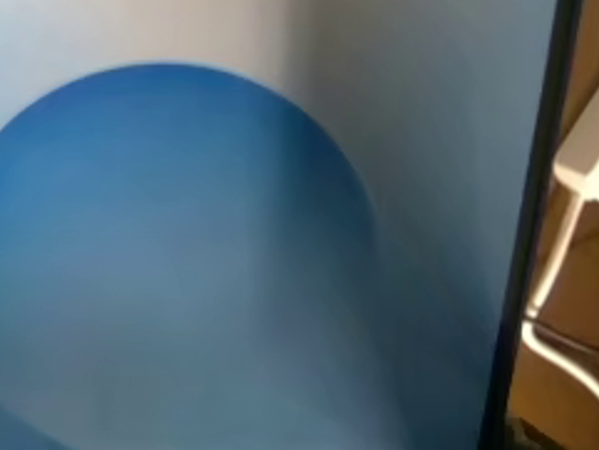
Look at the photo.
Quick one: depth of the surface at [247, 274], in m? 0.08 m.
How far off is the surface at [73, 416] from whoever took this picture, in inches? 3 in.
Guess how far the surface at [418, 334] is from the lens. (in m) 0.09 m.
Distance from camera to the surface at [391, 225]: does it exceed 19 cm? No.
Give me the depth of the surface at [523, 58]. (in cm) 8 cm.
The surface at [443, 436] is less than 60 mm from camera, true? No.
